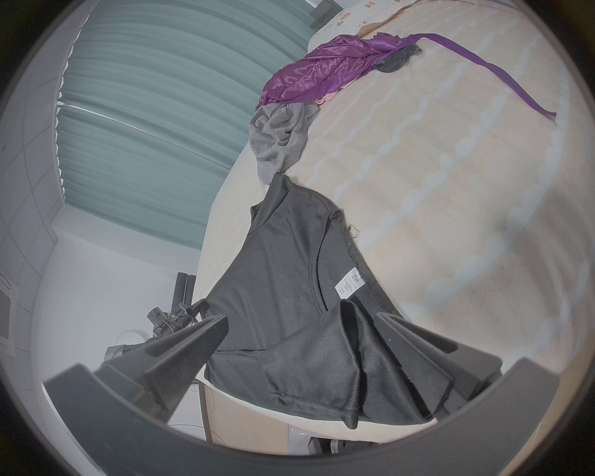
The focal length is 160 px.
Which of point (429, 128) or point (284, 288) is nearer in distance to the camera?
point (429, 128)

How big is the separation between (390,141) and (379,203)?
84 mm

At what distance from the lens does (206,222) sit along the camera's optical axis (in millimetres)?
2156

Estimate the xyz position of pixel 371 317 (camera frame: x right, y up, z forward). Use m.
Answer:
(0.065, -0.069, 0.124)

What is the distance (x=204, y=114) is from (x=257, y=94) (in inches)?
20.44

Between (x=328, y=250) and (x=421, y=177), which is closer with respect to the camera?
(x=421, y=177)

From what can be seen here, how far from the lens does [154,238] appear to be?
6.584 ft

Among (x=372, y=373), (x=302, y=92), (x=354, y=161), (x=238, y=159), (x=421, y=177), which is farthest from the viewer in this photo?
(x=238, y=159)

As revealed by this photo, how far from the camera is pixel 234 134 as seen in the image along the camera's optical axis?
4.362 feet

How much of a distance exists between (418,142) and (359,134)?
96mm

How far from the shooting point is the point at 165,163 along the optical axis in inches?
53.36

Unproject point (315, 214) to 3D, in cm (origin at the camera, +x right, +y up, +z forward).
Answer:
(2.5, 3.2, 21.8)

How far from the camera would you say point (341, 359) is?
0.405 feet

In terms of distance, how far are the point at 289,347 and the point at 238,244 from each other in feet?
1.117

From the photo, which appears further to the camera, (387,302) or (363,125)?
(363,125)

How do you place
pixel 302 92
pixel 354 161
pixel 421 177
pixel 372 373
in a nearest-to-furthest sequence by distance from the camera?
pixel 372 373 < pixel 421 177 < pixel 354 161 < pixel 302 92

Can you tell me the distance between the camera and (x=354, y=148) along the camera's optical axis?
0.204m

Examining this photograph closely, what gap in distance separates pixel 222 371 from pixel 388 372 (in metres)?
0.405

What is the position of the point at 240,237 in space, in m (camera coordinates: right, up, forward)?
(-0.169, 0.003, 0.459)

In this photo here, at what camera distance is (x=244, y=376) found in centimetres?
23.4

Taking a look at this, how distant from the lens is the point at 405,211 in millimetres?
130

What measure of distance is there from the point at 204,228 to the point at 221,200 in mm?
1444

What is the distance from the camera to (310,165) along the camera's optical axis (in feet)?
0.905
